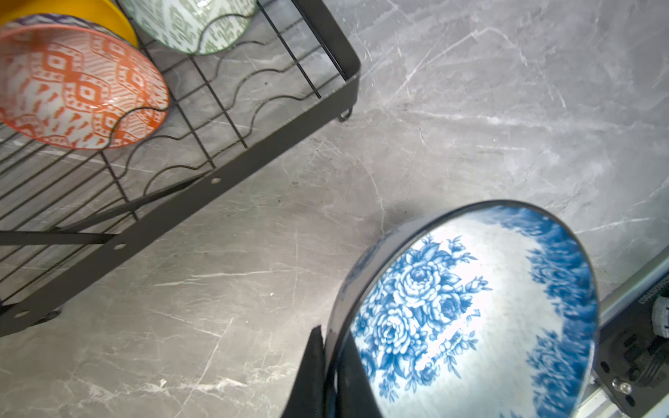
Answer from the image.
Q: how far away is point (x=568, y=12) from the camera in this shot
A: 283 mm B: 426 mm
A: A
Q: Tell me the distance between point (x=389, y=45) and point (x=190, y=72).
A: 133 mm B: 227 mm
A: B
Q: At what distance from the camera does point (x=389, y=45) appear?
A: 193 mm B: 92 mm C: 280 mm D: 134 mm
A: C
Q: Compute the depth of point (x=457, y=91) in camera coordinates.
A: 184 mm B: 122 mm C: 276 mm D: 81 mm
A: C
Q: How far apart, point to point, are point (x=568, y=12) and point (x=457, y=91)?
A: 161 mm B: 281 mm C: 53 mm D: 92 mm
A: A
